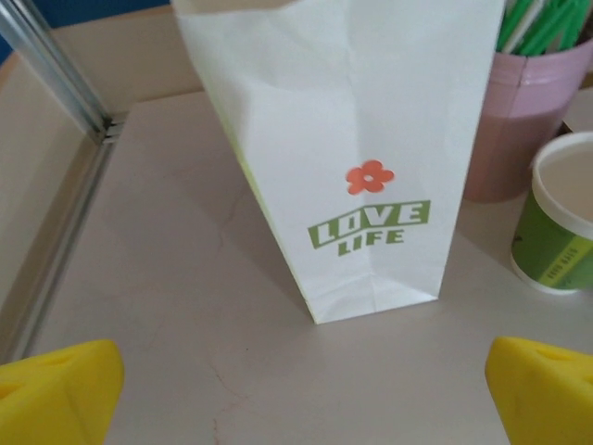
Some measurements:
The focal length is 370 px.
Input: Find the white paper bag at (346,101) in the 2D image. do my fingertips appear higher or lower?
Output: Lower.
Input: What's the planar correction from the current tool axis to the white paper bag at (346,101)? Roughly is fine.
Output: Right: 2 cm, up: 5 cm.
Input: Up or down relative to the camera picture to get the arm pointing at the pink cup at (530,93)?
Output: Up.
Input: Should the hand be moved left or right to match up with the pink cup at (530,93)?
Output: Right.
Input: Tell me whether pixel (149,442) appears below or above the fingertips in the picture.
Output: Below.
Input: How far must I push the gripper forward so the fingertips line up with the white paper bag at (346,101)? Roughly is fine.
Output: 9 cm.
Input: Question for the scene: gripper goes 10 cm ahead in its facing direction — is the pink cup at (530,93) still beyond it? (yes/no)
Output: Yes.
